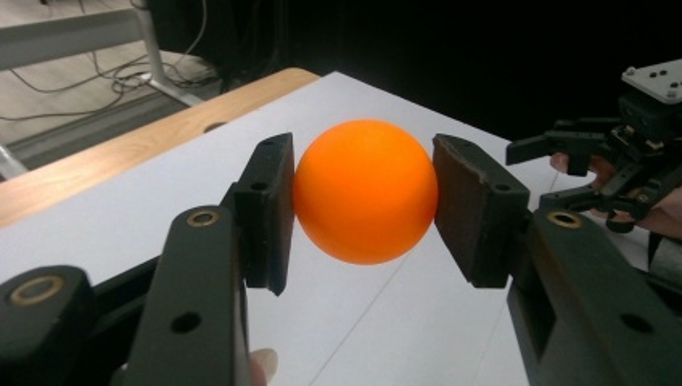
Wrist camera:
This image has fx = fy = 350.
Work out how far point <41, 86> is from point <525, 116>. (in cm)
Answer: The distance of point <41, 86> from point <525, 116> is about 226.6 cm.
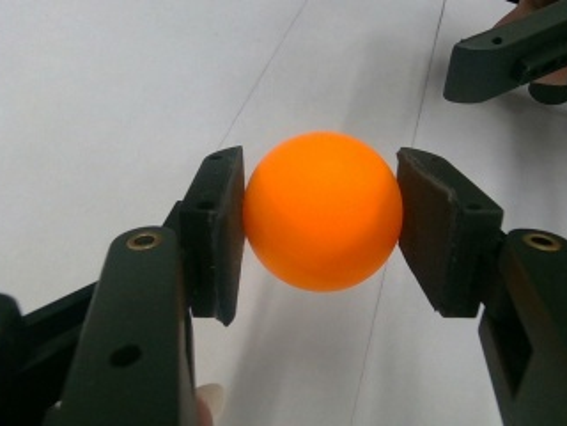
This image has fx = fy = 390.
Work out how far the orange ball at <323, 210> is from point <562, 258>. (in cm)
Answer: The distance of the orange ball at <323, 210> from point <562, 258> is about 4.4 cm.
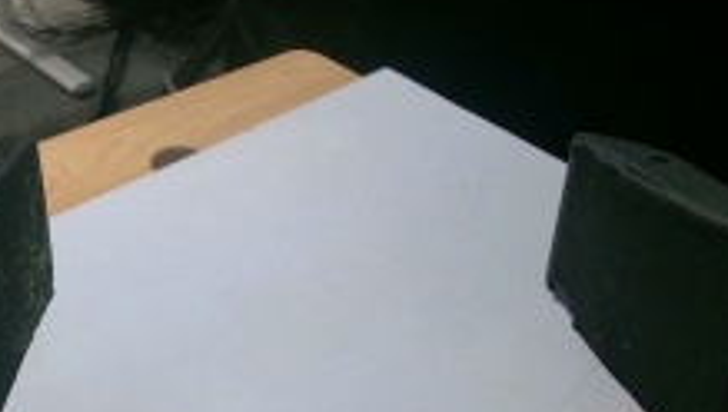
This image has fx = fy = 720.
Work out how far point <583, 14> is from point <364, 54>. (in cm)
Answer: The distance of point <583, 14> from point <364, 54> is about 50.5 cm.
